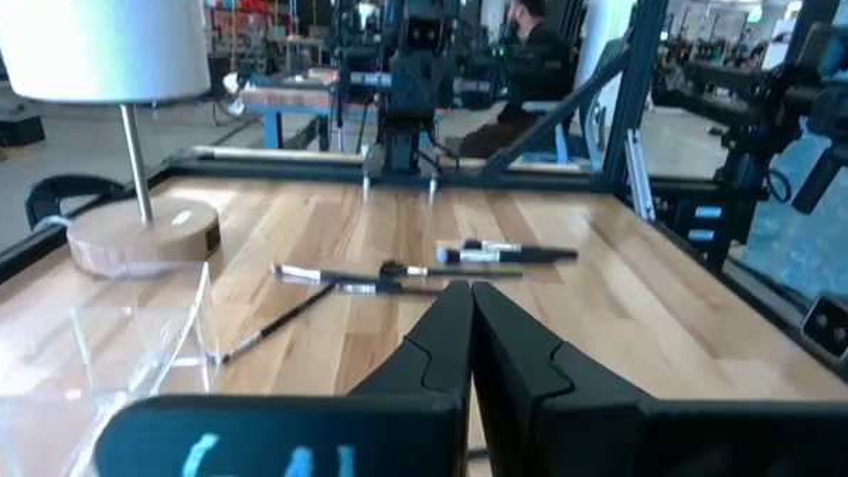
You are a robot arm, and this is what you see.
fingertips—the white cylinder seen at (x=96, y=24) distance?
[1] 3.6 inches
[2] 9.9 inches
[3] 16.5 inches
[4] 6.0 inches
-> 3
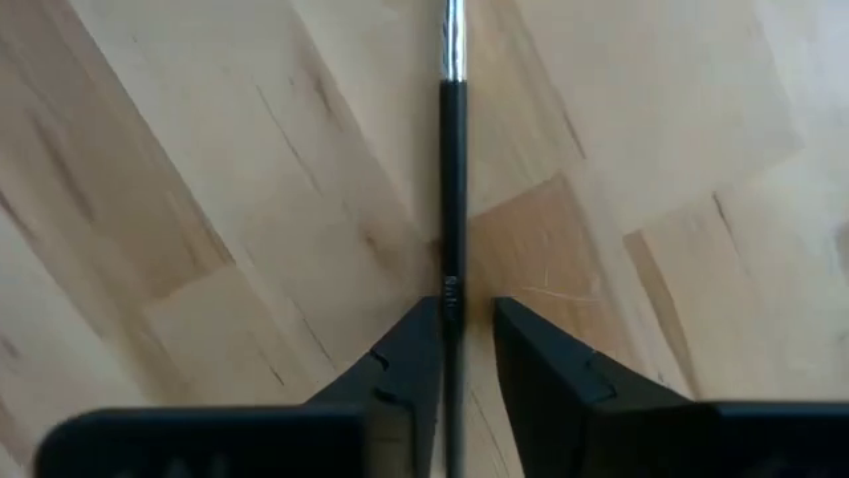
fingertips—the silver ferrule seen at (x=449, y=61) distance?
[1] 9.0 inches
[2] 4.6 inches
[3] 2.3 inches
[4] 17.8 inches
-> 3
